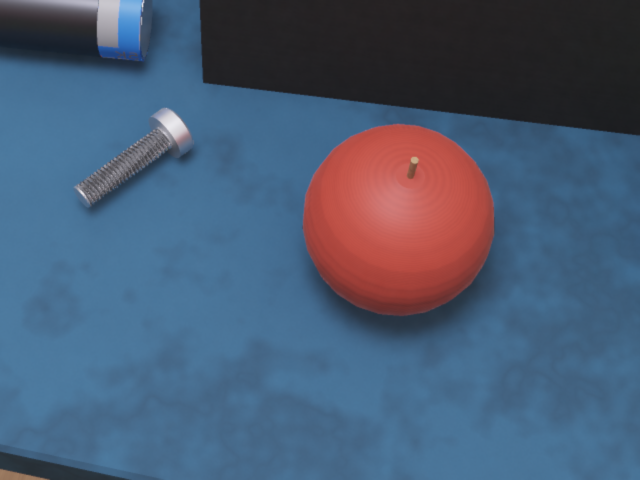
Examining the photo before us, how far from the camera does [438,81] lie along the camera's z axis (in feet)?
1.456

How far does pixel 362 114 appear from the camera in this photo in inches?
18.07

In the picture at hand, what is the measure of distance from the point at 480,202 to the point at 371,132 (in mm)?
45

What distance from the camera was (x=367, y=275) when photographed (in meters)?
0.378

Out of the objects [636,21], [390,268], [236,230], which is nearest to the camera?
[390,268]

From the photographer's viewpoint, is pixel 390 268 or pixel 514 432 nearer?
pixel 390 268

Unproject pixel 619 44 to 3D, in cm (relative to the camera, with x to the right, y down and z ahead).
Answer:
(10.9, -7.1, 41.3)

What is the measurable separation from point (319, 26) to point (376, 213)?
0.088 meters

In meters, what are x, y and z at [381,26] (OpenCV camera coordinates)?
(0.023, -0.078, 0.417)

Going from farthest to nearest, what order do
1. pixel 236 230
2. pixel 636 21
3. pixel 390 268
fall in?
pixel 236 230, pixel 636 21, pixel 390 268

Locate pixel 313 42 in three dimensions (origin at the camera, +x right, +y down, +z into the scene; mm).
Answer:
(-2, -74, 430)

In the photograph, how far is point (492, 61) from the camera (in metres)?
0.429

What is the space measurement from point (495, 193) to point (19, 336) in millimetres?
188

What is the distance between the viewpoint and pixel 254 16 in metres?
0.419

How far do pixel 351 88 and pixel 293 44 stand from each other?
0.113 feet

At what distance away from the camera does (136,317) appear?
0.413 metres

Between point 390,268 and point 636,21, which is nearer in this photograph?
point 390,268

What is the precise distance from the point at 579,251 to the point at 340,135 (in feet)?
0.340

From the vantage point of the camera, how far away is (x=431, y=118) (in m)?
0.460

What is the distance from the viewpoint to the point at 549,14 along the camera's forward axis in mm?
402

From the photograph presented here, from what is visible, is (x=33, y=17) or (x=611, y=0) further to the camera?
(x=33, y=17)

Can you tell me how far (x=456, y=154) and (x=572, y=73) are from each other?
0.074 meters

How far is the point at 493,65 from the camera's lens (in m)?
0.431
